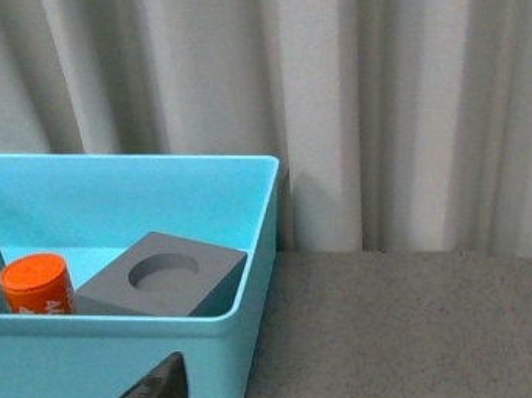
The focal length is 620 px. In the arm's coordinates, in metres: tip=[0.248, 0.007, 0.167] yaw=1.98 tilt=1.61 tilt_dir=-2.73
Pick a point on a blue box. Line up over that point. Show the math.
Blue box: pixel (52, 372)
Where the gripper would land: below the picture
Gap right in the picture: about -0.205 m
Gap up in the picture: about 0.231 m
Picture right, in the arm's axes = (cos(yaw), sin(yaw)) = (cos(1.98), sin(1.98)) = (-0.398, 0.917)
Picture up, in the arm's axes = (-sin(yaw), cos(yaw)) = (-0.917, -0.398)
Move = gap right * picture right + gap up * picture up = -0.205 * (-0.398, 0.917) + 0.231 * (-0.917, -0.398) = (-0.130, -0.280) m
Goal = tip + move = (0.248, 0.007) + (-0.130, -0.280) = (0.118, -0.273) m
Length of the move = sqrt((-0.130)^2 + (-0.280)^2) = 0.309 m
Lined up already (within 0.02 m)? 0.309 >= 0.02, so no
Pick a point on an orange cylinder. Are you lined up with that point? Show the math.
Orange cylinder: pixel (36, 282)
Where the gripper would land: below the picture
Gap right in the picture: about -0.233 m
Gap up in the picture: about 0.289 m
Picture right, in the arm's axes = (cos(yaw), sin(yaw)) = (cos(1.98), sin(1.98)) = (-0.398, 0.917)
Picture up, in the arm's axes = (-sin(yaw), cos(yaw)) = (-0.917, -0.398)
Move = gap right * picture right + gap up * picture up = -0.233 * (-0.398, 0.917) + 0.289 * (-0.917, -0.398) = (-0.172, -0.329) m
Goal = tip + move = (0.248, 0.007) + (-0.172, -0.329) = (0.076, -0.322) m
Length of the move = sqrt((-0.172)^2 + (-0.329)^2) = 0.371 m
Lined up (within 0.02 m)? 0.371 >= 0.02, so no
